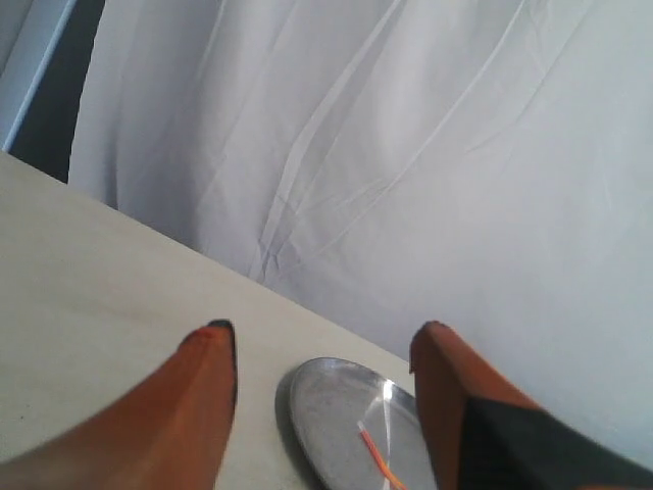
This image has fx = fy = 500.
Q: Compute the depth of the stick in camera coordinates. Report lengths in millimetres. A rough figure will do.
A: 483
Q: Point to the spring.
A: not in frame
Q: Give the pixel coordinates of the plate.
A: (321, 409)
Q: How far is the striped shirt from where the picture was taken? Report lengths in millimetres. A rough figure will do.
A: no striped shirt in this image
